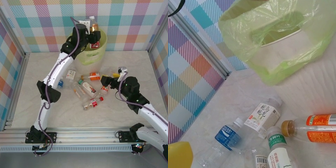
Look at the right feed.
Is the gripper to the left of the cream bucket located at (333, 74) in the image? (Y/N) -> Y
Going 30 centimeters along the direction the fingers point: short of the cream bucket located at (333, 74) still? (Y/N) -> N
